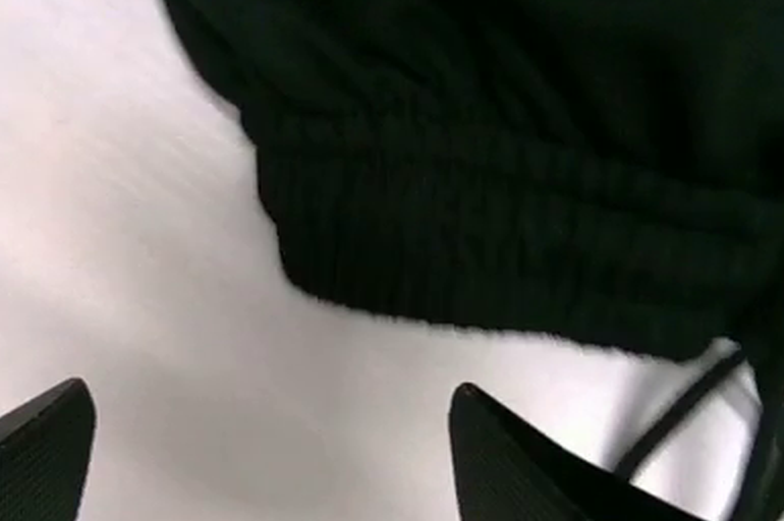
[request] If you tore the picture into two strips with a vertical tear separating the ribbed waistband at (x=526, y=228) from the thin drawstring at (x=768, y=440), which strip would the thin drawstring at (x=768, y=440) be on, the left or right strip?
[reply] right
[request] Someone behind the camera is looking at the ribbed waistband at (x=526, y=228). Which way should they turn their head to see the thin drawstring at (x=768, y=440), left or right?
[reply] right
